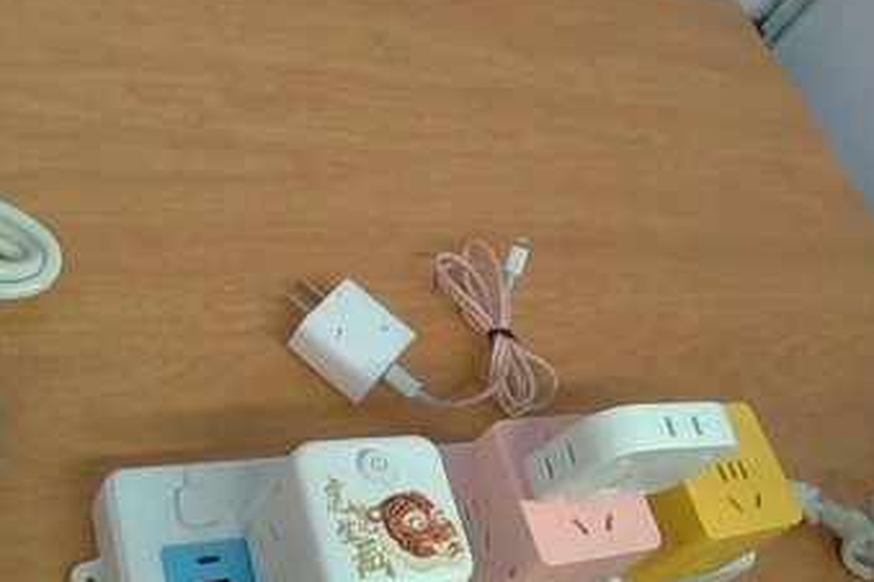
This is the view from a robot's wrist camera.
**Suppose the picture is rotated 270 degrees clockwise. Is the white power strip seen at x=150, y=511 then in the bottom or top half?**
bottom

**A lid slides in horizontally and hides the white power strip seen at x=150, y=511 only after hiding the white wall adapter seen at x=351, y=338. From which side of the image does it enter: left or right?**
right

